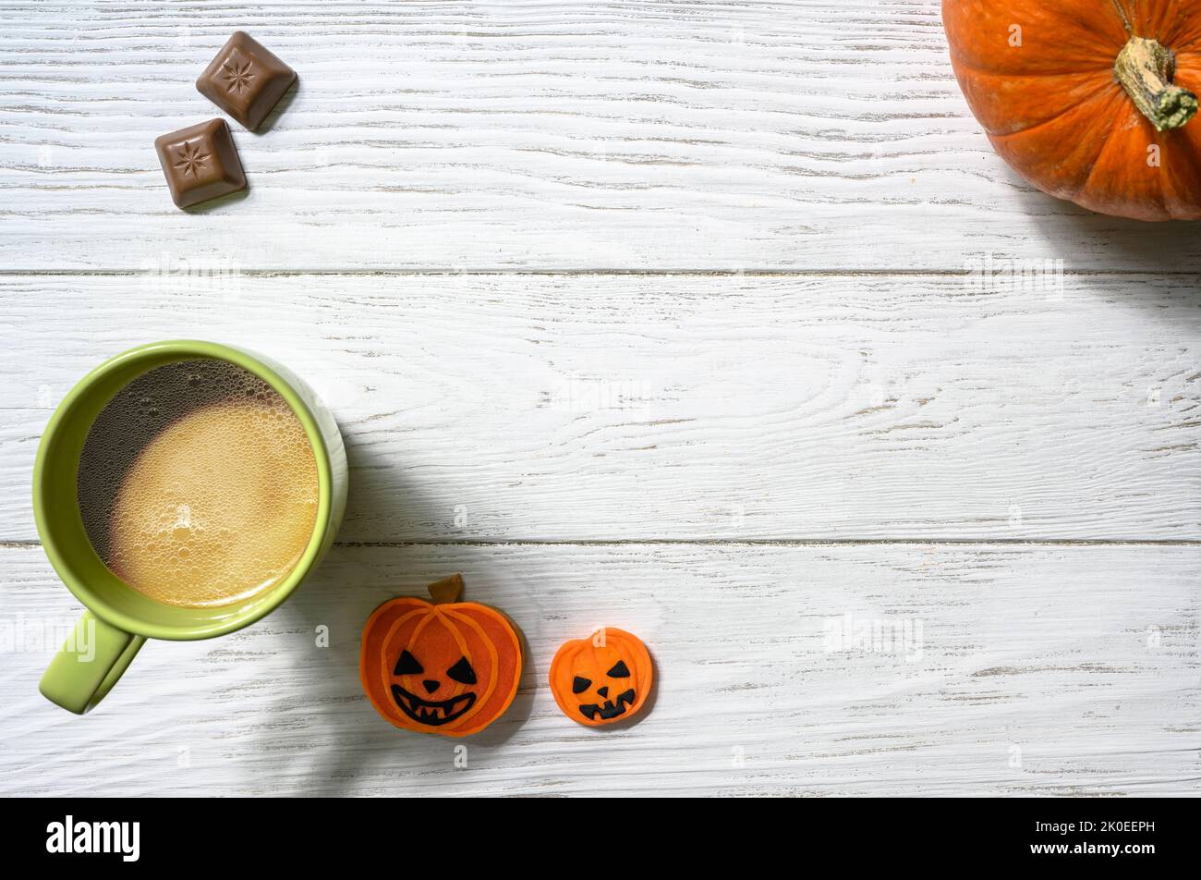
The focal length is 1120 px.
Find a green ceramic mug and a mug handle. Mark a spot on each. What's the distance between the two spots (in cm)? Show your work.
Green ceramic mug: at (88, 571), depth ≈ 34.0 cm
Mug handle: at (89, 664), depth ≈ 32.9 cm
Offset in the image plane ≈ 2.6 cm
Depth offset = 34.0 − 32.9 = 1.1 cm
Total distance = √(offset in the image plane² + depth offset²) = √(2.6² + 1.1²) = 2.8 cm
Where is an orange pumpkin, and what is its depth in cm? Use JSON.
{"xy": [440, 661], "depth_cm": 39.4}
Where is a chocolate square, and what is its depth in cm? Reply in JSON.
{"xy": [245, 79], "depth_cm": 38.4}
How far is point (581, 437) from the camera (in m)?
0.398
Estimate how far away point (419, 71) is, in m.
0.395
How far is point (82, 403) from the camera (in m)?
0.338
